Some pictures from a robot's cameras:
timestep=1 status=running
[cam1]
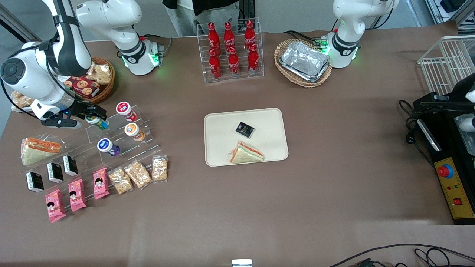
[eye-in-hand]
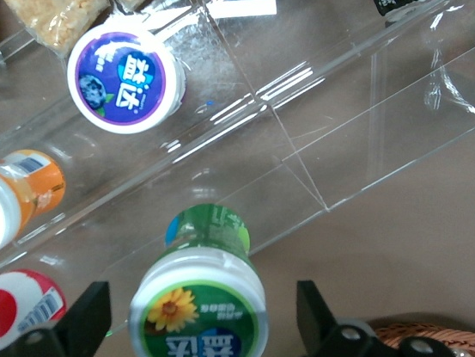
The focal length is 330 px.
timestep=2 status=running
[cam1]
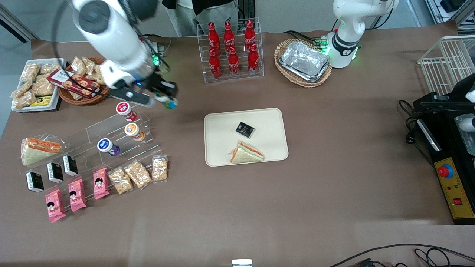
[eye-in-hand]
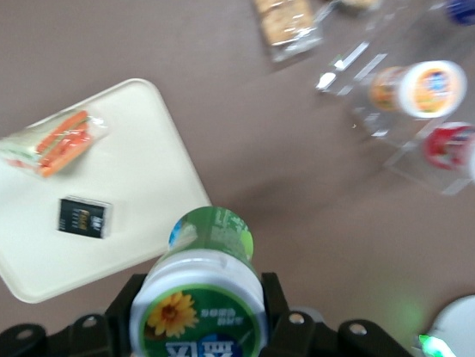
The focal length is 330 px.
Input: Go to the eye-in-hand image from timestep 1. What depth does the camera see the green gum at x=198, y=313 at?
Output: Around 124 mm.
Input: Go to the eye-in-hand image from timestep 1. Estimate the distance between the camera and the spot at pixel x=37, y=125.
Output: 328 mm from the camera.
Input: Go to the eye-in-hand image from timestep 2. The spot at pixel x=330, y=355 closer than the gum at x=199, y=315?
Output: yes
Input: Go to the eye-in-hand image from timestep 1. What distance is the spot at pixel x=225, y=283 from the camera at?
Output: I'd estimate 122 mm.
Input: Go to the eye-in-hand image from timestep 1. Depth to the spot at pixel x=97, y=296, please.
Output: It's 127 mm away.
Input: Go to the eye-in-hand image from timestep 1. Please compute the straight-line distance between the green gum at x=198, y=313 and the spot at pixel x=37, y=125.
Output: Around 297 mm.
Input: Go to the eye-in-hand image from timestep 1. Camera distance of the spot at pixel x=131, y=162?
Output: The depth is 341 mm.
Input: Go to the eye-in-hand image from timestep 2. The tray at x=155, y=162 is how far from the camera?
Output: The depth is 507 mm.
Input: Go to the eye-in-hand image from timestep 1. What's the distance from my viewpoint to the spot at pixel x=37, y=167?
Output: Estimated at 228 mm.
